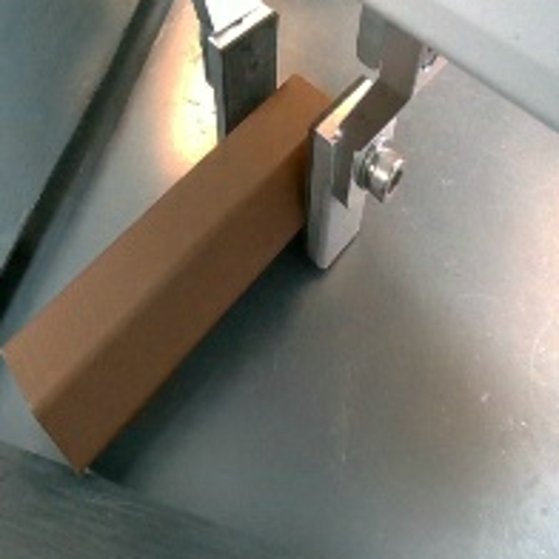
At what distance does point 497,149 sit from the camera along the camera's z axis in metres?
0.162

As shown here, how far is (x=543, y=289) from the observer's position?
137 millimetres

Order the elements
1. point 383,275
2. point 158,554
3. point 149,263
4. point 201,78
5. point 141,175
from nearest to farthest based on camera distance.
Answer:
point 158,554 → point 149,263 → point 383,275 → point 141,175 → point 201,78

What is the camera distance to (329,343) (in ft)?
0.431

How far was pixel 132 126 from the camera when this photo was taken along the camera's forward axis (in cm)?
17.2

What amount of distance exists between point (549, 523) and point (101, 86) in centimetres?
17.8

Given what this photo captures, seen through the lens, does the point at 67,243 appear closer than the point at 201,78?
Yes

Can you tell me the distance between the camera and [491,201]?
15.2 cm

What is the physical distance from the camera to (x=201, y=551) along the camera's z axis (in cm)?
9.4

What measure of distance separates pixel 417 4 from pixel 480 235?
0.297ft

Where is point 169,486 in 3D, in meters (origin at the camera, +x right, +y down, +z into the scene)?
(-0.029, 0.041, 0.115)

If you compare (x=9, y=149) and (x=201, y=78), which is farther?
(x=201, y=78)

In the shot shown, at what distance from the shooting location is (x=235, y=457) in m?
0.118

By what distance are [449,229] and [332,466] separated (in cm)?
7.1

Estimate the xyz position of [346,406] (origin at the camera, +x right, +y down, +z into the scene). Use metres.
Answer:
(0.018, 0.026, 0.123)

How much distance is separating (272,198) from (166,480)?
0.066 metres

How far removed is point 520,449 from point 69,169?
0.160m

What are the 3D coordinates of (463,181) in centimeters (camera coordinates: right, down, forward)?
(6.4, -2.6, 15.6)

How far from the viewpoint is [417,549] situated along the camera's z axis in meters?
0.108

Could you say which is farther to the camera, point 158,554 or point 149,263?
point 149,263

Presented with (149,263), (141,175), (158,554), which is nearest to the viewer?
(158,554)

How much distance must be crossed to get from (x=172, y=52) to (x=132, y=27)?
0.018 m

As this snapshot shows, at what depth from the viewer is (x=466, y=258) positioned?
5.61 inches
